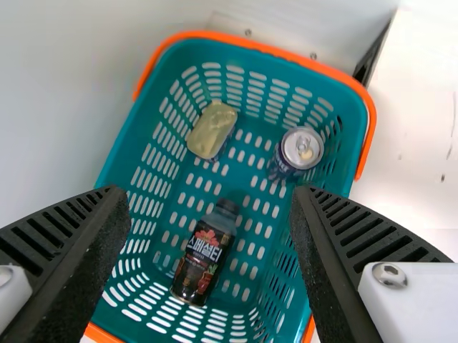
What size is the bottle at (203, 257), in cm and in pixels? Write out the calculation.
Real span ≈ 16.0 cm
Edge pixels: (185, 301), (228, 200)
Apparent span = √((228 - 185)² + (301 - 200)²) = 110 px
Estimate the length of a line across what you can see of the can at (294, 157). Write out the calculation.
Real span ≈ 4.8 cm
Edge pixels: (279, 142), (306, 169)
Apparent span = √((306 - 279)² + (169 - 142)²) = 38 px
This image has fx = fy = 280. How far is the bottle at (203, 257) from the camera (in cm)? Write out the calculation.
Depth = focal length · real span / apparent span = 280 · 16.0 / 110 = 40.7 cm
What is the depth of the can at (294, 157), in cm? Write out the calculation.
Depth = focal length · real span / apparent span = 280 · 4.8 / 38 = 35.4 cm
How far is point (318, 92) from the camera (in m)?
0.369
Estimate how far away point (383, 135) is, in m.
0.367
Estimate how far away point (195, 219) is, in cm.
49.0
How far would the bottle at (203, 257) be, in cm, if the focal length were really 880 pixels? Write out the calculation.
Depth = focal length · real span / apparent span = 880 · 16.0 / 110 = 128.0 cm
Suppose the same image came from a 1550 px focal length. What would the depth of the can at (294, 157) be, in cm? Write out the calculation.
Depth = focal length · real span / apparent span = 1550 · 4.8 / 38 = 195.8 cm
